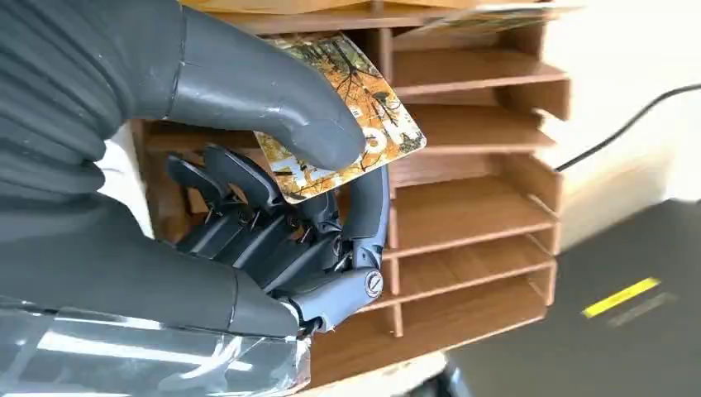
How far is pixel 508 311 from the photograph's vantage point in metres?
0.236

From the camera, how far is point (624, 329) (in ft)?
1.043

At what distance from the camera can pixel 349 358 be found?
0.699ft

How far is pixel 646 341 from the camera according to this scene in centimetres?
30.0

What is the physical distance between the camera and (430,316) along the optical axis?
231mm

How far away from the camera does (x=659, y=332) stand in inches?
11.87

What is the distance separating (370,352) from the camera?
0.705 ft
